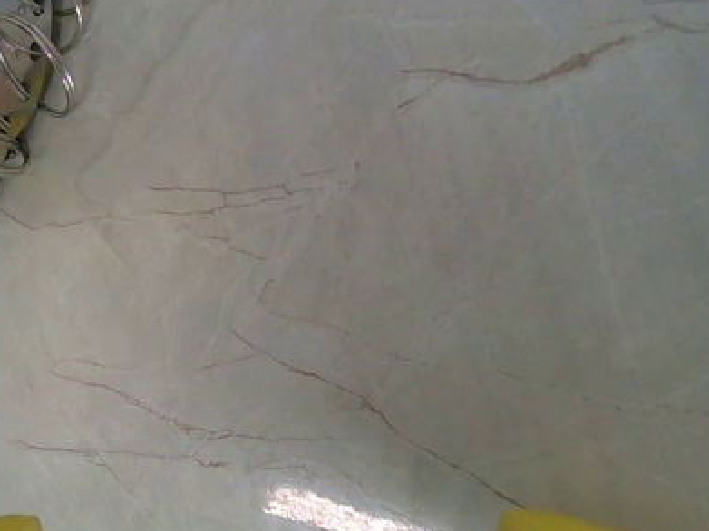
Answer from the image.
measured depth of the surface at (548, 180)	9.9cm
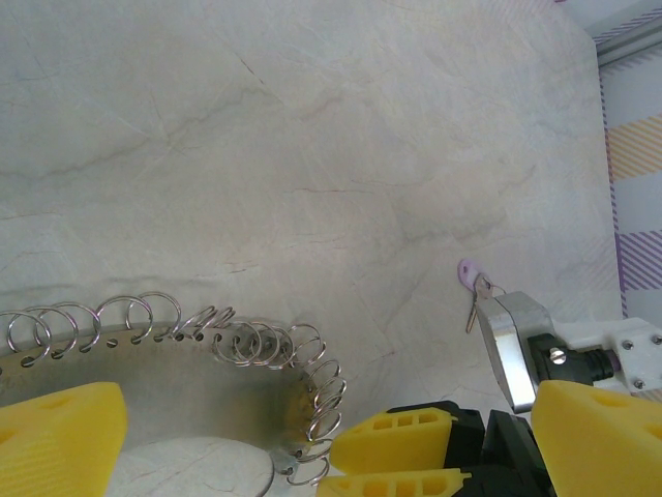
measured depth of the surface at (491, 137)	38.9cm
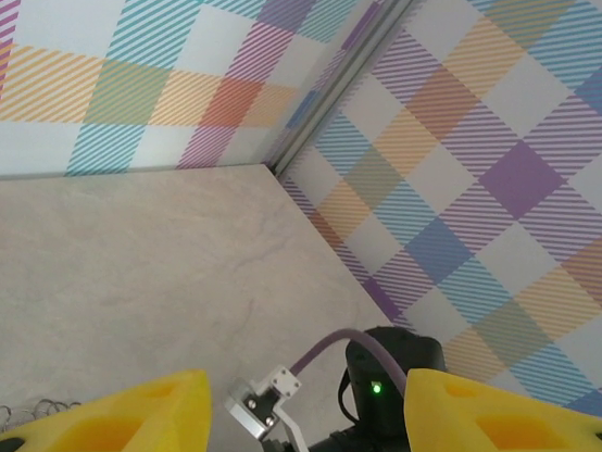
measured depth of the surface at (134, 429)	7.0cm
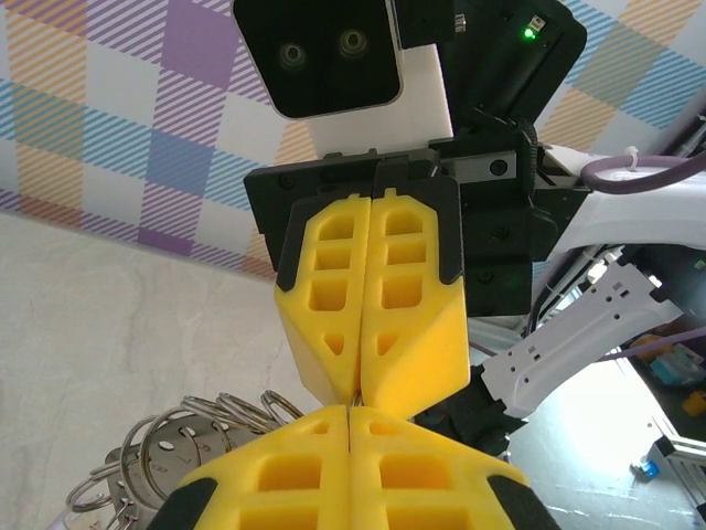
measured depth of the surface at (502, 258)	16.2cm
